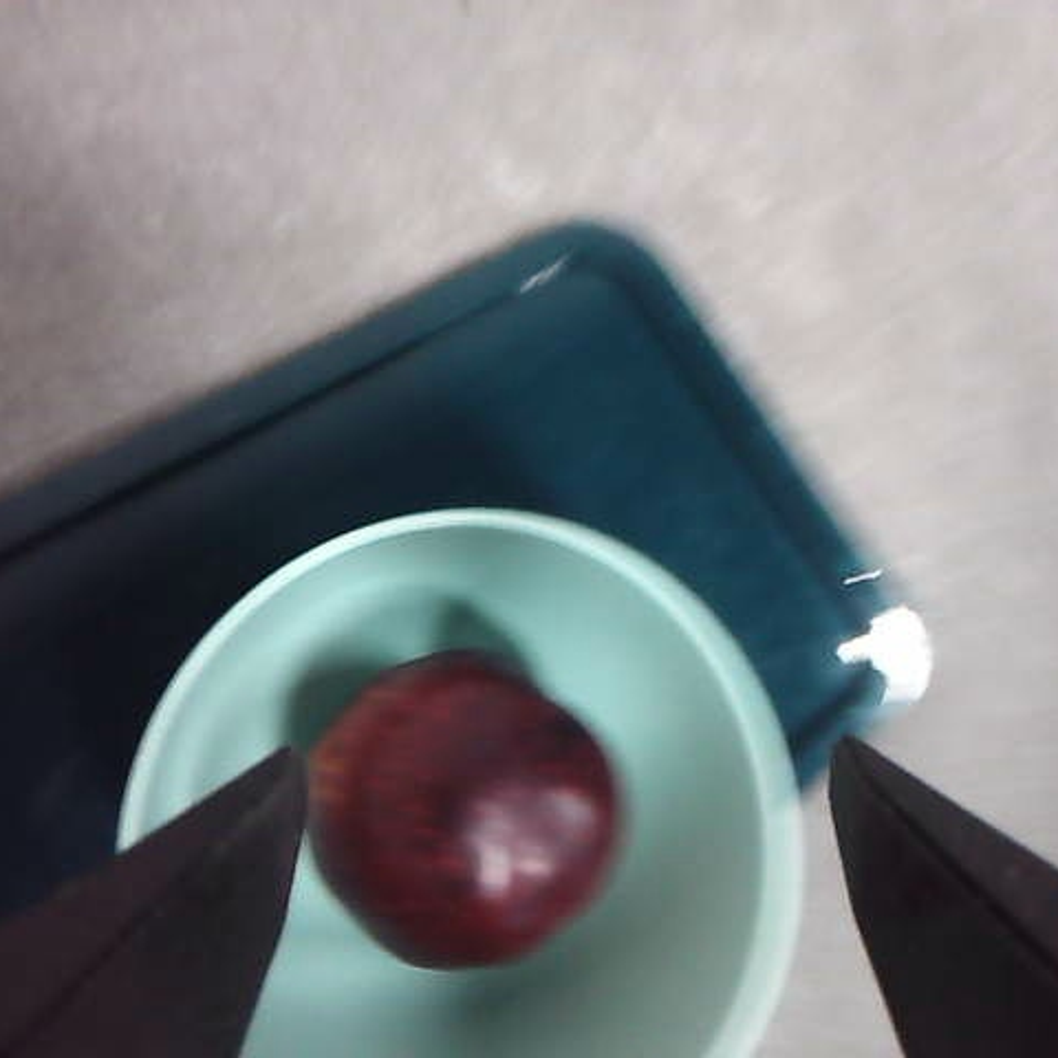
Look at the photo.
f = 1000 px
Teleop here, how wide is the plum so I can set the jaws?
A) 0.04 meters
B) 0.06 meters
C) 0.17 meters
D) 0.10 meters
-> B)
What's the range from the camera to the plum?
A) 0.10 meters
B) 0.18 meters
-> B)
